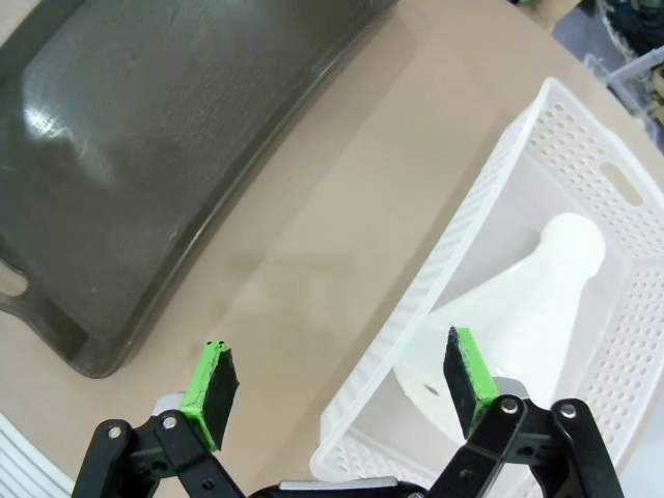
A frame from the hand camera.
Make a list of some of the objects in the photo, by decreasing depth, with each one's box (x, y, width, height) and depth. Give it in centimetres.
white plastic basket: [310, 79, 354, 408]; 25.0 cm
dark gray tray: [0, 0, 395, 377]; 23.8 cm
white plastic scoop: [394, 214, 211, 229]; 19.8 cm

